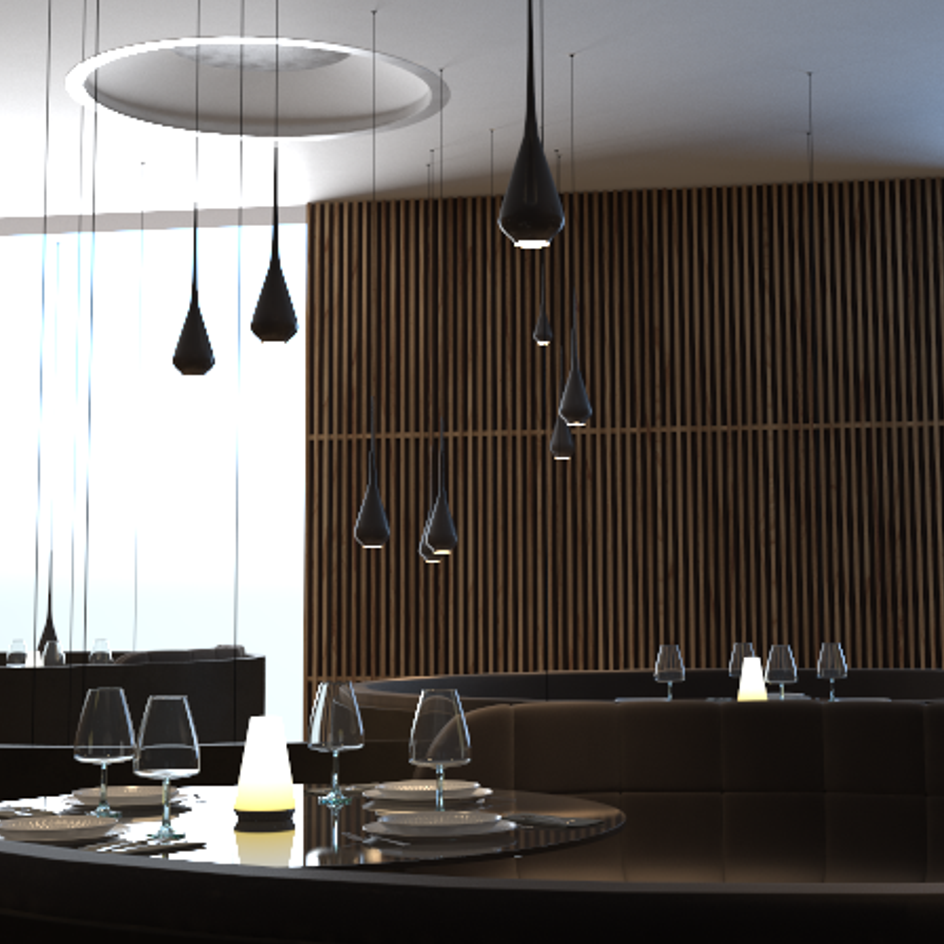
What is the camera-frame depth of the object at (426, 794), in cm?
474.6
